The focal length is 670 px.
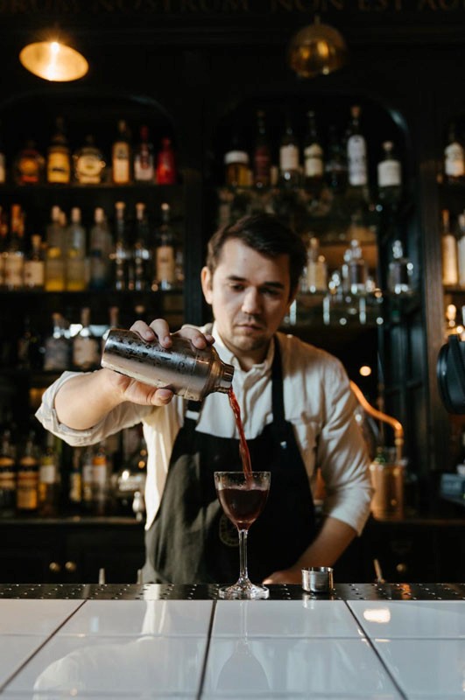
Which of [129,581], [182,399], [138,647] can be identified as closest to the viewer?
[138,647]

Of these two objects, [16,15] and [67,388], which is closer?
[67,388]

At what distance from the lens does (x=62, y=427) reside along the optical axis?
4.75 feet

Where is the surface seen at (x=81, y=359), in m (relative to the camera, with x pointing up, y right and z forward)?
(-0.04, -0.60, 2.67)

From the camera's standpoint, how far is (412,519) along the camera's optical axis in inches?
92.7

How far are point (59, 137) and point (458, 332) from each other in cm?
179

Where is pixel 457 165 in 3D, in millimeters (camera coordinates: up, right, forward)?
(720, 879, 2623)

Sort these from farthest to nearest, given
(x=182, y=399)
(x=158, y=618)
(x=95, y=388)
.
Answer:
(x=182, y=399), (x=95, y=388), (x=158, y=618)

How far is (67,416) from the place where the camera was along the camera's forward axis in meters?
1.42

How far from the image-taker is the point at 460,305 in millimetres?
2691

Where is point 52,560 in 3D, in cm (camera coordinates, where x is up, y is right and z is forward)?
(-74, -63, 236)

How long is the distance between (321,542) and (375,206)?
1.60 m

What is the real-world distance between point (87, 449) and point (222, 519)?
1.31m

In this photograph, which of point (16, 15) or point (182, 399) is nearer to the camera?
point (182, 399)

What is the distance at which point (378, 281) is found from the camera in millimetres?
2938

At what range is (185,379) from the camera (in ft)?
3.53

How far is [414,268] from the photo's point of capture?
104 inches

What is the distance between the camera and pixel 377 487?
238cm

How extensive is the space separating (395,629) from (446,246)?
2.08 meters

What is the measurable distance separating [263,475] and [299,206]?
187cm

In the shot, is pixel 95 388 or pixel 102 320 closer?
pixel 95 388

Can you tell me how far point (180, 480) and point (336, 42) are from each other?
4.68 feet

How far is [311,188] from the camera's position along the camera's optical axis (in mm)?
2723
